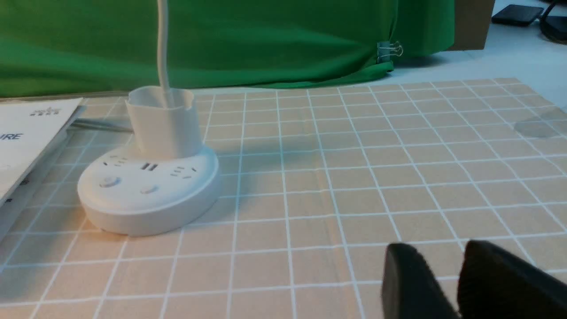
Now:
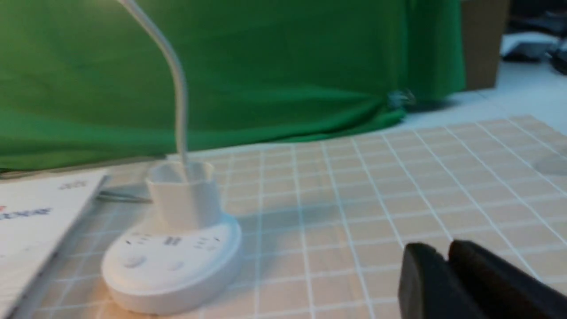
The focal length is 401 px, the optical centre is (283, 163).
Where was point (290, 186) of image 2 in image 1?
[273, 131]
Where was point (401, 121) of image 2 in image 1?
[388, 75]
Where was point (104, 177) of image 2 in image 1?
[79, 106]
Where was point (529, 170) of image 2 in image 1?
[509, 130]
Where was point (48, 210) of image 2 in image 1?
[17, 135]
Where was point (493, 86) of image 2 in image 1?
[482, 47]
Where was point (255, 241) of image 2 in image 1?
[235, 181]
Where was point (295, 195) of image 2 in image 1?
[277, 138]
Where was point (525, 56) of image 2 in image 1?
[515, 19]
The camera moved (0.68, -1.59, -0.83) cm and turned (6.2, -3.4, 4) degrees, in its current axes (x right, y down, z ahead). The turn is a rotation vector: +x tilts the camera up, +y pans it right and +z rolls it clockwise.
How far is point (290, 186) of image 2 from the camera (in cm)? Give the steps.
Match in image 1: (273, 131)
Lens distortion: small
With the camera's turn undone = (273, 131) rotated by (-6.2, 3.4, -4) degrees = (296, 174)
Shift in y = 174 − 186 = -12 px
Pixels from centre = 174 − 163 = 11 px
Depth = (focal length × move down − pixels from centre × move ahead) ÷ shift = (401 × (-1.59) − 11 × (-0.83)) ÷ (-12) = (-637.59 − (-9.13)) ÷ (-12) = -628.46 ÷ (-12) = 52.4 cm
